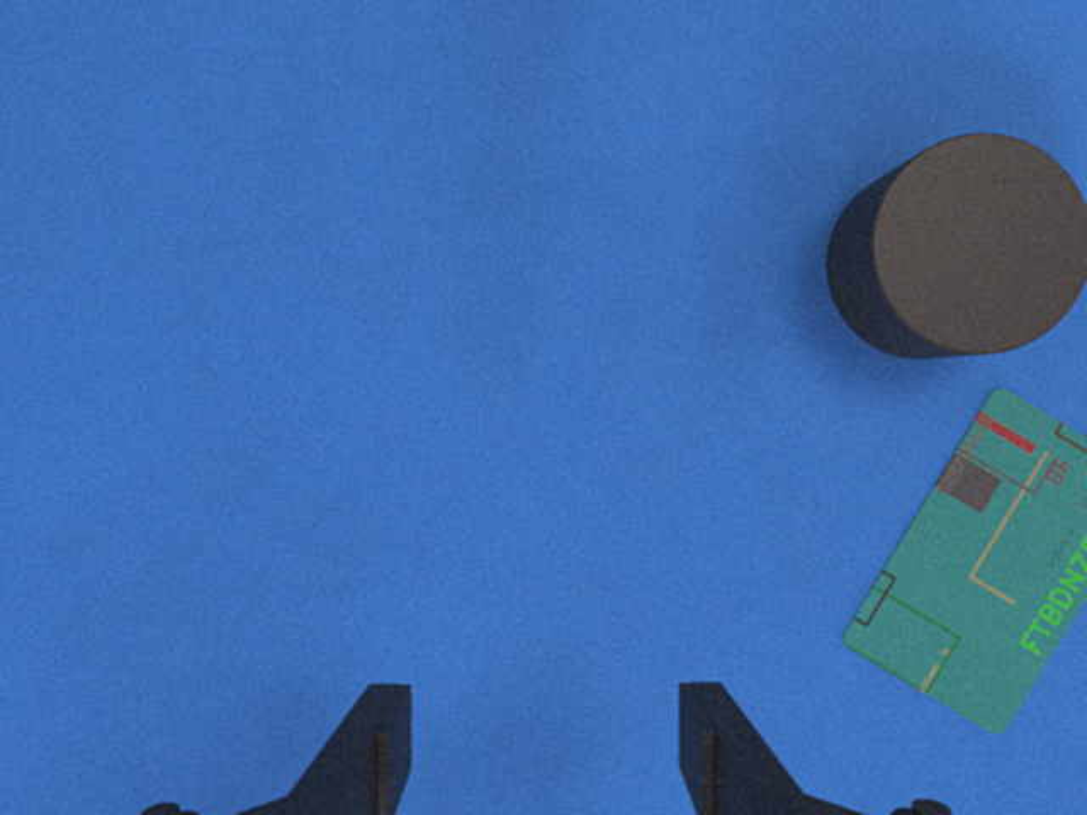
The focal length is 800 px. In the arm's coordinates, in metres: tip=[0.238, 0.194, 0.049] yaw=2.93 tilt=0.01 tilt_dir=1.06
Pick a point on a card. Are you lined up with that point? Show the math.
Card: pixel (985, 567)
Going straight down, the gripper lands at: (545, 612)
Gap right in the picture: about 0.126 m
Gap up in the picture: about 0.013 m
Picture right, in the arm's axes = (cos(yaw), sin(yaw)) = (cos(2.93), sin(2.93)) = (-0.978, 0.210)
Picture up, in the arm's axes = (-sin(yaw), cos(yaw)) = (-0.210, -0.978)
Move = gap right * picture right + gap up * picture up = 0.126 * (-0.978, 0.210) + 0.013 * (-0.210, -0.978) = (-0.126, 0.014) m
New position = tip + move = (0.238, 0.194) + (-0.126, 0.014) = (0.112, 0.208) m
Length of the move = sqrt((-0.126)^2 + 0.014^2) = 0.127 m
Lined up (within 0.02 m)? 0.127 >= 0.02, so no
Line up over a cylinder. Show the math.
Cylinder: pixel (960, 250)
Going straight down, the gripper lands at: (545, 612)
Gap right in the picture: about 0.101 m
Gap up in the picture: about 0.097 m
Picture right, in the arm's axes = (cos(yaw), sin(yaw)) = (cos(2.93), sin(2.93)) = (-0.978, 0.210)
Picture up, in the arm's axes = (-sin(yaw), cos(yaw)) = (-0.210, -0.978)
Move = gap right * picture right + gap up * picture up = 0.101 * (-0.978, 0.210) + 0.097 * (-0.210, -0.978) = (-0.119, -0.074) m
New position = tip + move = (0.238, 0.194) + (-0.119, -0.074) = (0.119, 0.120) m
Length of the move = sqrt((-0.119)^2 + (-0.074)^2) = 0.140 m
Lined up already (within 0.02 m)? 0.140 >= 0.02, so no
